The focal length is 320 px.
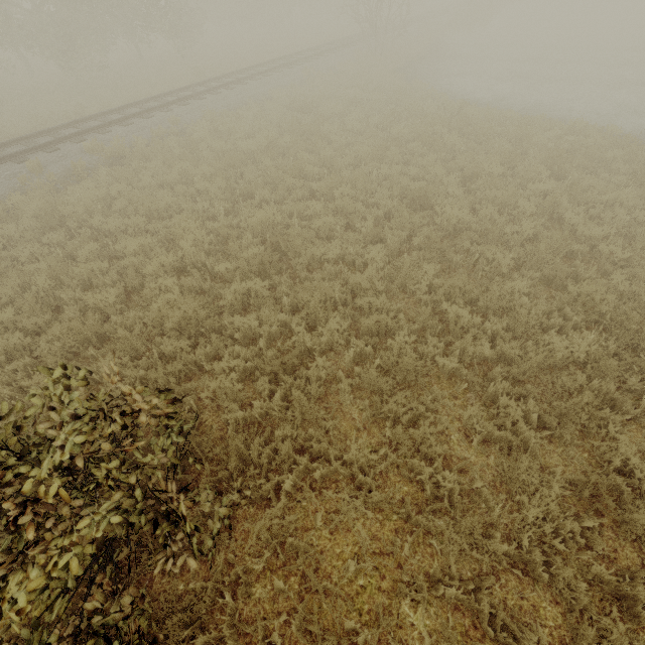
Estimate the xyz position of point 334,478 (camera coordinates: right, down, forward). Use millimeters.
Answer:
(148, 1993, 4129)

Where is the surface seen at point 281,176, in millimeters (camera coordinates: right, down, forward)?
(-1196, -4269, 9453)

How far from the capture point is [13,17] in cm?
1784

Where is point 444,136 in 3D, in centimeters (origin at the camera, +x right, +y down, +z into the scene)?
(428, -650, 1127)

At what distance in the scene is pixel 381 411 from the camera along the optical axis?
14.1 ft

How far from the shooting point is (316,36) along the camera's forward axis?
2769 centimetres

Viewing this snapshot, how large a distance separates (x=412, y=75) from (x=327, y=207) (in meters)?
16.9

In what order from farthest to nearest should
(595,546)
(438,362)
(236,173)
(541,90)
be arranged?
(541,90)
(236,173)
(438,362)
(595,546)

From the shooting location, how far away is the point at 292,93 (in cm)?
1577

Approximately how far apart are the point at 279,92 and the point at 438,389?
53.4 ft

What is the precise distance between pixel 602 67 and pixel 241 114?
21192mm

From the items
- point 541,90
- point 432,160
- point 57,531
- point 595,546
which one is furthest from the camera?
point 541,90

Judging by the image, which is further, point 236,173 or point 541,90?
point 541,90

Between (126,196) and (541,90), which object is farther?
(541,90)

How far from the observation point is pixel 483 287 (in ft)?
19.2

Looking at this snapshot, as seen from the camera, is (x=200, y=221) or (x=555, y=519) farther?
(x=200, y=221)

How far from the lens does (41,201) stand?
8.36 meters

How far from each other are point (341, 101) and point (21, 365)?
15.6 m

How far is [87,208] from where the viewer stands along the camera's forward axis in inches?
357

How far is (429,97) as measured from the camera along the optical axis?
574 inches

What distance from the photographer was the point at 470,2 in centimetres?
3109

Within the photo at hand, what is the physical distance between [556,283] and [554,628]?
5358 millimetres
